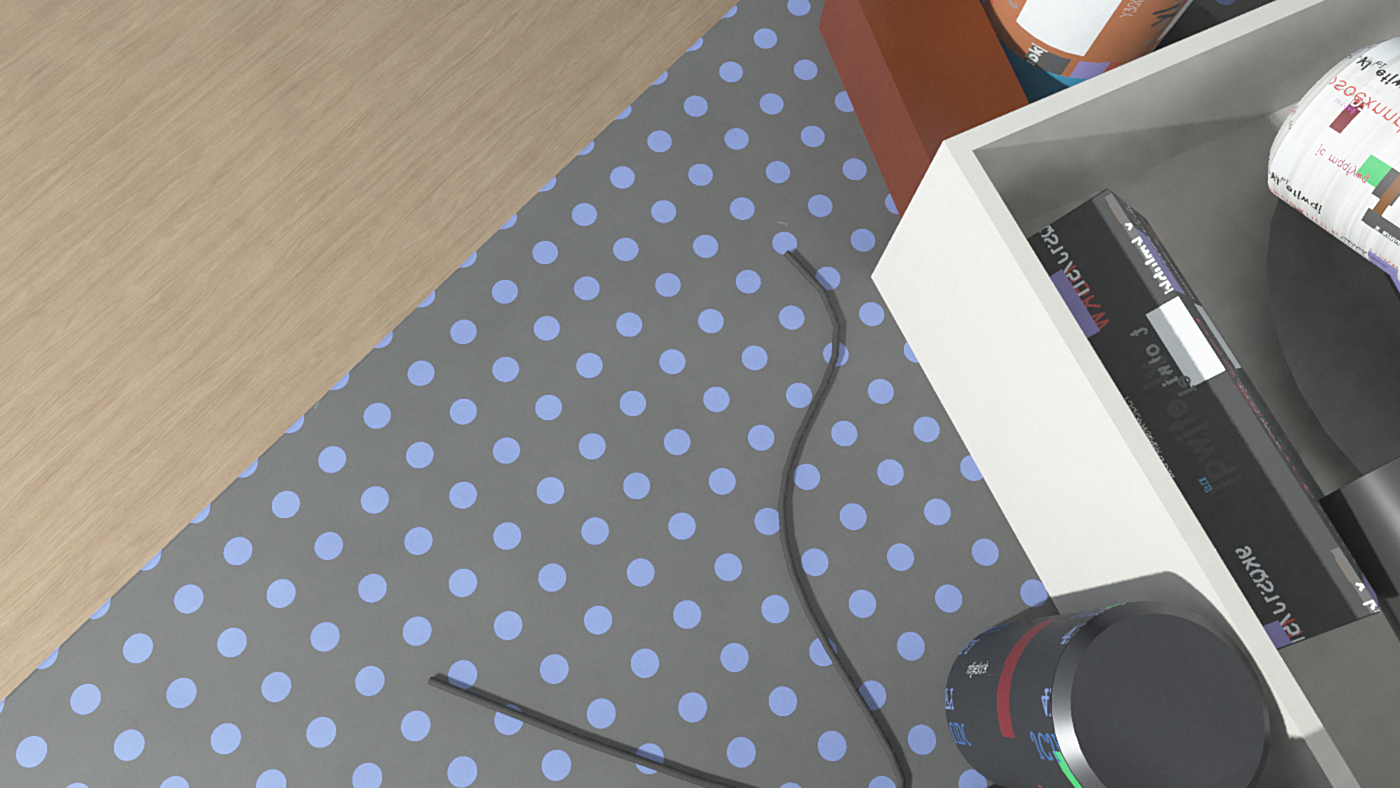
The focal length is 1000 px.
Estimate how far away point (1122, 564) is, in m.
0.355
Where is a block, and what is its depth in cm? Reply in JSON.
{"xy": [917, 78], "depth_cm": 43.3}
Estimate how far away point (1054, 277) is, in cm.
37.9
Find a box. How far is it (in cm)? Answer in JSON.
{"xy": [1204, 420], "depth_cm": 35.4}
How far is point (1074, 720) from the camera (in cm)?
29.3
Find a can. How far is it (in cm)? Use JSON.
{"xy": [1109, 702], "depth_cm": 29.5}
